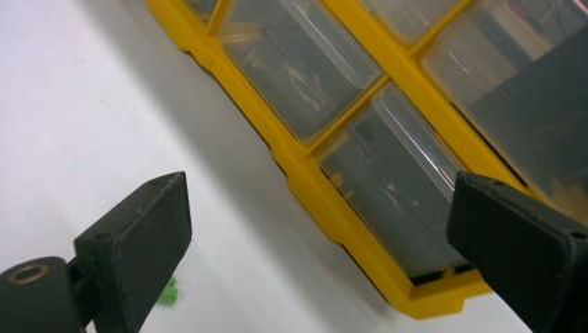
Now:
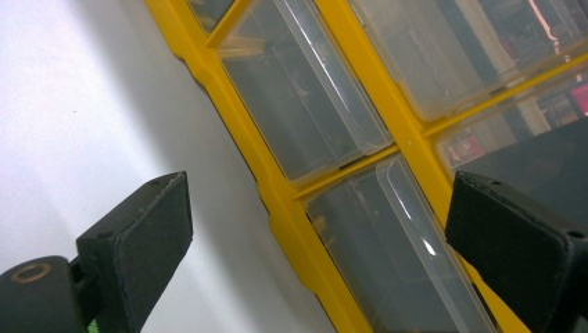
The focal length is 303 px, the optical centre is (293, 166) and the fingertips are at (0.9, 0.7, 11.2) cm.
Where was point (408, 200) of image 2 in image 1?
[408, 124]
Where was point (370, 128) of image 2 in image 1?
[359, 62]
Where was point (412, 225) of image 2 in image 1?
[422, 154]
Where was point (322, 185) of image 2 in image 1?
[328, 134]
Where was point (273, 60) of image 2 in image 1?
[271, 43]
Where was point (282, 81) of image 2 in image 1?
[282, 60]
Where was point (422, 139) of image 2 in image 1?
[407, 60]
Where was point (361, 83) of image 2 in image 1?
[343, 25]
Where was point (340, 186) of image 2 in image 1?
[346, 132]
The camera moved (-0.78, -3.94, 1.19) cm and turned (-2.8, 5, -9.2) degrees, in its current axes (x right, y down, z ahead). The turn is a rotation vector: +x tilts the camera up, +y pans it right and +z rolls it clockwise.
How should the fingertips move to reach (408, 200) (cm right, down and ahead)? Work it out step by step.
Same point in image 1: (408, 124)
Lens distortion: small
Corrected for the turn = (408, 124) rotated by (2.8, -5, 9.2) degrees = (386, 127)
Parallax in y = 127 - 200 = -73 px
Pixels from centre = 127 - 166 = -39 px
Depth = (focal length · move down - pixels from centre · move ahead) / parallax = (303 · (-3.94) - (-39) · 1.19) / (-73) = (-1193.82 - (-46.41)) / (-73) = -1147.41 / (-73) = 15.7 cm
Right of the camera = (x - centre x) · depth / focal length = (408 - 293) · 15.7 / 303 = 6.0 cm
Down from the camera = (y - centre y) · depth / focal length = (200 - 166) · 15.7 / 303 = 1.8 cm
Offset = (right, down, depth) - fingertips = (6.0, 1.8, 15.7) - (0.9, 0.7, 11.2) = (5.1, 1.1, 4.5) cm
Between the fingers? no
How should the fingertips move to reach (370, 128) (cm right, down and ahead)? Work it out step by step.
Same point in image 1: (359, 62)
Lens distortion: small
Corrected for the turn = (359, 62) rotated by (2.8, -5, 9.2) degrees = (350, 57)
Parallax in y = 57 - 128 = -71 px
Pixels from centre = 57 - 166 = -109 px
Depth = (focal length · move down - pixels from centre · move ahead) / parallax = (303 · (-3.94) - (-109) · 1.19) / (-71) = (-1193.82 - (-129.71)) / (-71) = -1064.11 / (-71) = 15.0 cm
Right of the camera = (x - centre x) · depth / focal length = (370 - 293) · 15.0 / 303 = 3.8 cm
Down from the camera = (y - centre y) · depth / focal length = (128 - 166) · 15.0 / 303 = -1.9 cm
Offset = (right, down, depth) - fingertips = (3.8, -1.9, 15.0) - (0.9, 0.7, 11.2) = (2.9, -2.6, 3.8) cm
Between the fingers? no
